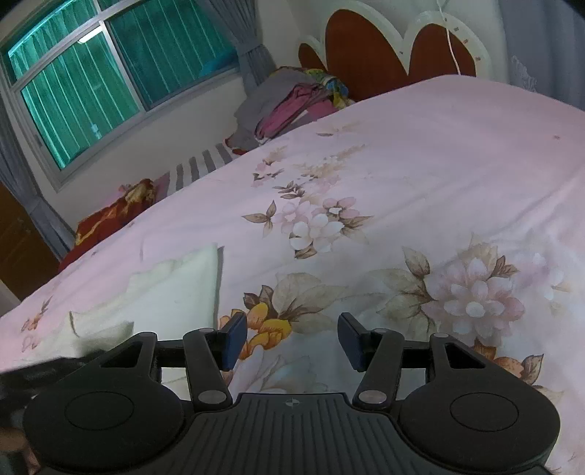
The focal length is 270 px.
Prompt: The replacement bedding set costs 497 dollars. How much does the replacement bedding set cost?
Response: The replacement bedding set costs 497 dollars.

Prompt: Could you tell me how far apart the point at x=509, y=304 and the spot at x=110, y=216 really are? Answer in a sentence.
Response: I get 1561 mm.

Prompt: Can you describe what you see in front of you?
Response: I see a bed with a pale floral sheet, some cloth items lying on it, a window with a teal covering and grey curtains on the left, and a black gripper at the bottom of the view.

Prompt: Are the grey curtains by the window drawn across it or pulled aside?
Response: The grey curtains are pulled aside.

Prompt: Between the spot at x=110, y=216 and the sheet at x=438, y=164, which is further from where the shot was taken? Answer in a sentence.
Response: The spot at x=110, y=216 is more distant.

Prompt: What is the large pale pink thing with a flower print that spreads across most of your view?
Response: It is a bedsheet covering a bed.

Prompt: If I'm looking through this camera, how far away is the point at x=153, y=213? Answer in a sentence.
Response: It's about 466 mm away.

